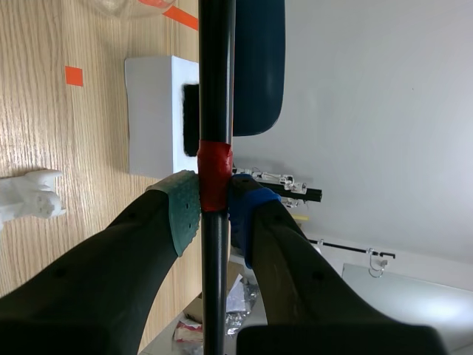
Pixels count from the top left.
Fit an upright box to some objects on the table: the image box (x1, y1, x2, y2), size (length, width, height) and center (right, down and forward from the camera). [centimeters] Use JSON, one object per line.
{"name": "white box", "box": [125, 56, 199, 179], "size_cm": [15.1, 4.7, 7.8], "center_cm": [-10.2, -7.9, 39.2]}

